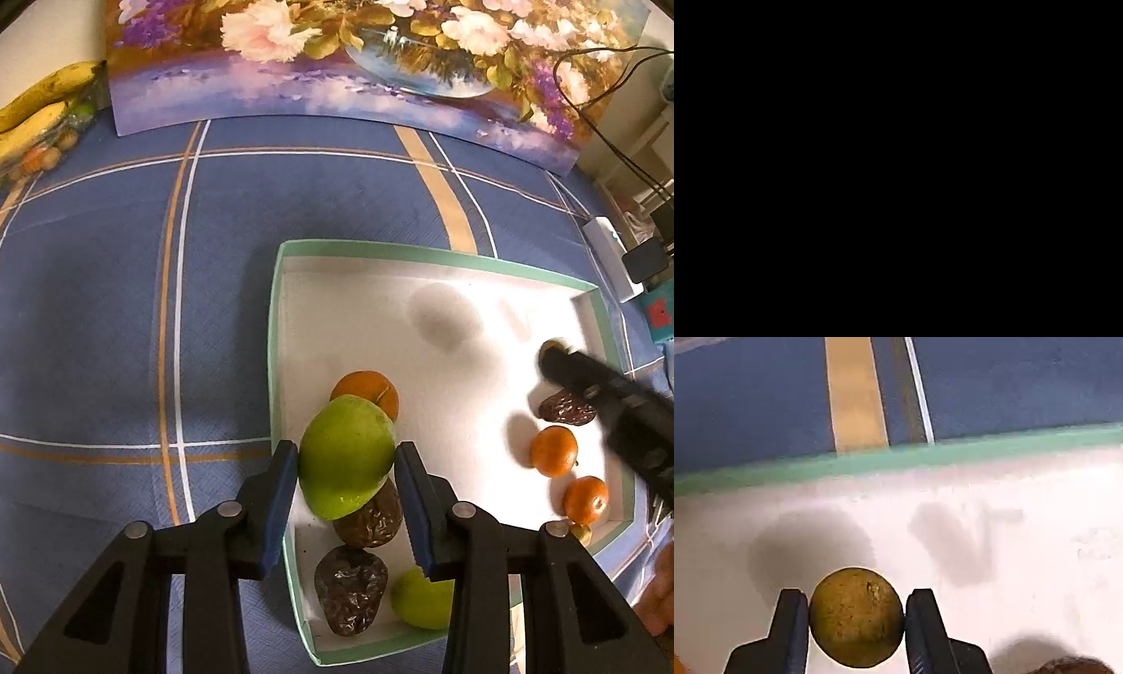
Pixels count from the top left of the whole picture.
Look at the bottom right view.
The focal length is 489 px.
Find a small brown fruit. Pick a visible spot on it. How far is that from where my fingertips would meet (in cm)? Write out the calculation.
Where the fingertips would meet: at (855, 611), depth ≈ 12.9 cm
Small brown fruit: at (858, 618), depth ≈ 12.1 cm
Ahead = object depth - fingertip depth = 12.1 - 12.9 = -0.8 cm
Right of the fingertips ≈ 0.1 cm
Down from the fingertips ≈ -0.1 cm
Total distance = √(ahead² + right² + down²) = √((-0.8)² + 0.1² + (-0.1)²) = 0.8 cm
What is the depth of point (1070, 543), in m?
0.192
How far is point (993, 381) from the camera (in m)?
0.234
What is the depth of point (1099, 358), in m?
0.231
